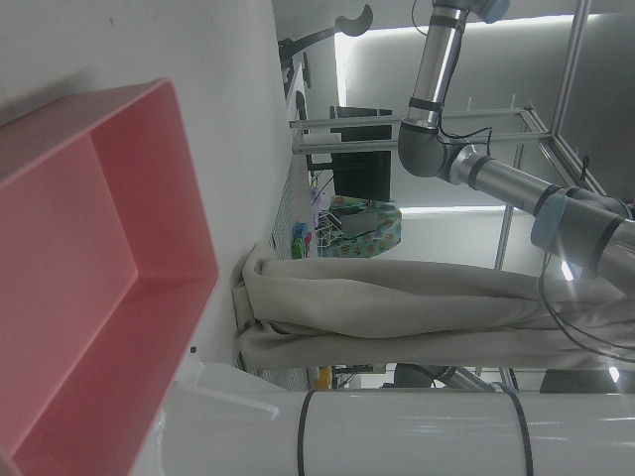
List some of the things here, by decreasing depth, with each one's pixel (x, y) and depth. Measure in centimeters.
beige cloth: [326, 310], 90.1 cm
pink plastic box: [108, 268], 50.0 cm

